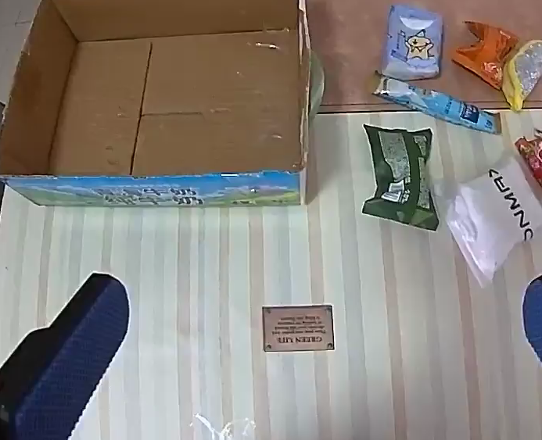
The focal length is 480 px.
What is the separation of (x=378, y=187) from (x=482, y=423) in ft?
0.997

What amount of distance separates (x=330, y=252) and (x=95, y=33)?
44.3 centimetres

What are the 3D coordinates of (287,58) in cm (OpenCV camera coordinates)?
(2.0, -21.1, 60.1)

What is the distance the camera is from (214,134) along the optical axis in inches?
22.90

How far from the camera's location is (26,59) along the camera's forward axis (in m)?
0.518

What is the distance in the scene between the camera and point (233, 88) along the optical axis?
59.7 centimetres

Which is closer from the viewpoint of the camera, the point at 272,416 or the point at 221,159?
the point at 272,416

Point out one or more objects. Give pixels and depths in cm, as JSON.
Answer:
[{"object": "blue tissue pack", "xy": [412, 42], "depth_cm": 56.7}, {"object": "white bag", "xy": [494, 219], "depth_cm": 47.8}, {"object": "orange packet", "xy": [486, 54], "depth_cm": 55.0}, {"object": "silver-yellow pouch", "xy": [527, 72], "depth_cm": 54.3}, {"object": "long blue sachet", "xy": [436, 101], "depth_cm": 55.3}, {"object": "striped table mat", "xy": [244, 270], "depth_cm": 54.2}]

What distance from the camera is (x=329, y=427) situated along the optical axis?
1.609ft

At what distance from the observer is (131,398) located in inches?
20.16

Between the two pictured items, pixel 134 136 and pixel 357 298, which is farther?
pixel 134 136

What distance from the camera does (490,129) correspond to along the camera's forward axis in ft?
1.795

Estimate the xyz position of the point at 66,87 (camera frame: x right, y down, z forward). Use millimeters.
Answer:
(-294, -174, 616)

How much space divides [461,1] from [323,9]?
21.1 centimetres

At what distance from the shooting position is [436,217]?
0.510 meters

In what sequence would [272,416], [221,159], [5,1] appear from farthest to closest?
[5,1] > [221,159] > [272,416]

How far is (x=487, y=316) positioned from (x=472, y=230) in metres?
0.106

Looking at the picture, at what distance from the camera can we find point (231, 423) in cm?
49.9
